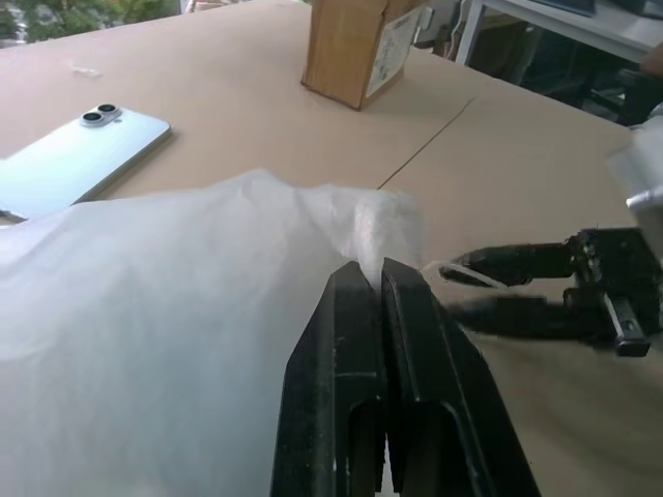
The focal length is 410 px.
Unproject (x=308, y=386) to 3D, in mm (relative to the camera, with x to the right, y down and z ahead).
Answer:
(-4, 21, 62)

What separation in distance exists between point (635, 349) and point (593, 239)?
5.5 centimetres

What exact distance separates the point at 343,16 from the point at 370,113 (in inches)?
3.65

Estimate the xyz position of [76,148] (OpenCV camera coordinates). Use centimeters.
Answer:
(-18.3, -7.2, 28.9)

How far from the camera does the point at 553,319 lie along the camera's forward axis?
18.4 centimetres

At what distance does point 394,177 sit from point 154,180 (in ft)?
0.608

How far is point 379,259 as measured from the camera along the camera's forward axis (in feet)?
0.301

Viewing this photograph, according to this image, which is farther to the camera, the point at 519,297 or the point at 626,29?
the point at 626,29

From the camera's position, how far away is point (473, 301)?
201 mm

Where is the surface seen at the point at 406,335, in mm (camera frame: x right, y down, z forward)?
(12, 14, 67)

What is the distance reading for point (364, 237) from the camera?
98mm

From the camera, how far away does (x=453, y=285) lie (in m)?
0.230

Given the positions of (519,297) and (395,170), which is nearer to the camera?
(519,297)

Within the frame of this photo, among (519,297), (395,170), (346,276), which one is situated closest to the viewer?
(346,276)

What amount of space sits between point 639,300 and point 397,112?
0.313 meters

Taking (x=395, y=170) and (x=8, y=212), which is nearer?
(x=8, y=212)

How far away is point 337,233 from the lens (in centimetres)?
10.4

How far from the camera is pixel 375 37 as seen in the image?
0.364m

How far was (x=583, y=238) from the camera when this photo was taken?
0.657 ft

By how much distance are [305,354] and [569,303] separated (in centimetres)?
16.3

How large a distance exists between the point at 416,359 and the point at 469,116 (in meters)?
0.450

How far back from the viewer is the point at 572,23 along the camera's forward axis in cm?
97.5

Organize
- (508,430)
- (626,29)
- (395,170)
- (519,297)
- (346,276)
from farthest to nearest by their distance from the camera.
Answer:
(626,29), (395,170), (519,297), (346,276), (508,430)
